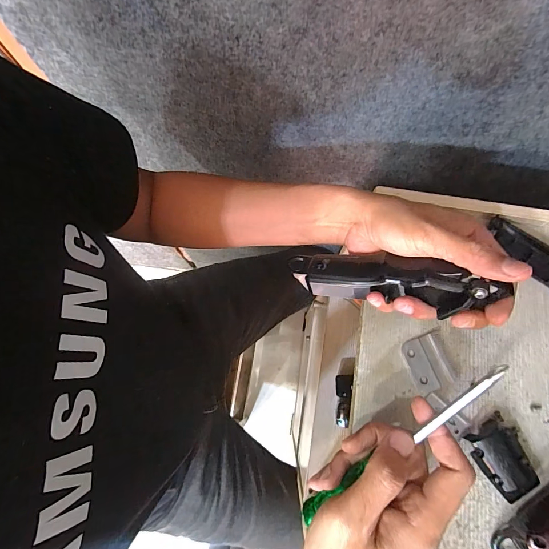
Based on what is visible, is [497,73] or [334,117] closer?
[497,73]

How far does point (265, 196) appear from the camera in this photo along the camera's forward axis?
0.324 metres

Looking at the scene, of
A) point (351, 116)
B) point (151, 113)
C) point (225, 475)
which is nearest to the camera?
point (351, 116)

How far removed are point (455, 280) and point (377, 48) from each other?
215mm

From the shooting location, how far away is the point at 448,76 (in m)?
0.302

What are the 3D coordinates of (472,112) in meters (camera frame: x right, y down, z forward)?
(0.205, -0.168, 0.336)

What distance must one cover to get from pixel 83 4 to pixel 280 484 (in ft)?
2.316

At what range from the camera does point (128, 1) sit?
0.924 feet

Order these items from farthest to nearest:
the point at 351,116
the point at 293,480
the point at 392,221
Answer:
the point at 293,480, the point at 351,116, the point at 392,221

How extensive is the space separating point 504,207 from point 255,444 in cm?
56.3

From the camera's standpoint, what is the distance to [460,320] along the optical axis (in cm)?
23.1

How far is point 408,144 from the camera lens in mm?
394

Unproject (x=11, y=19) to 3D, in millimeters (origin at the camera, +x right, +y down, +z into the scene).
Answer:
(-256, -249, 317)

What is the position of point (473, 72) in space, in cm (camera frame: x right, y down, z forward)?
(18.1, -18.4, 29.6)

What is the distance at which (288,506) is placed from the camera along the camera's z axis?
558 mm

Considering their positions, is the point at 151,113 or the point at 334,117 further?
the point at 151,113

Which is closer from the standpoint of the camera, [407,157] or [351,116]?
[351,116]

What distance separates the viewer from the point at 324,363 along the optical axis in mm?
551

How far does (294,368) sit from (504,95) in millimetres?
951

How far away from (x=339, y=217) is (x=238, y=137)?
0.716 ft

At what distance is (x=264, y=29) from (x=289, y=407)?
1.016 meters

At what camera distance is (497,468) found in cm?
25.2

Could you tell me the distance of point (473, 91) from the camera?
313 mm
